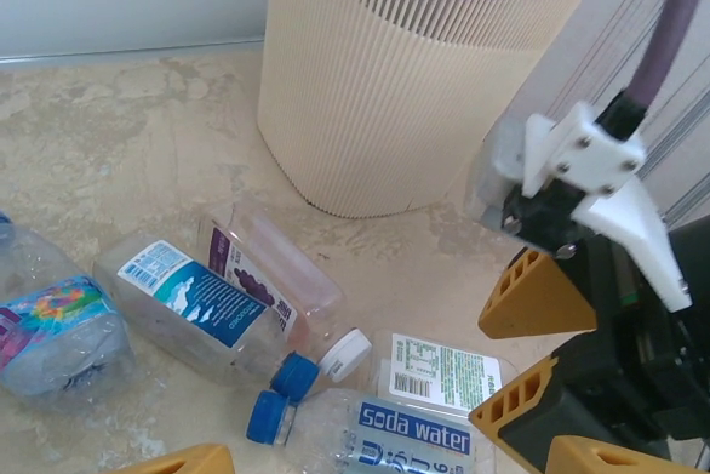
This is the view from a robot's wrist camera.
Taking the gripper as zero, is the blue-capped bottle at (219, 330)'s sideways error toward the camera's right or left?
left
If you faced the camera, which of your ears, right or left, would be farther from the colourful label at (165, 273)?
left
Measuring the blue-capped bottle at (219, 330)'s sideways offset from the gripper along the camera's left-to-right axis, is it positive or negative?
negative
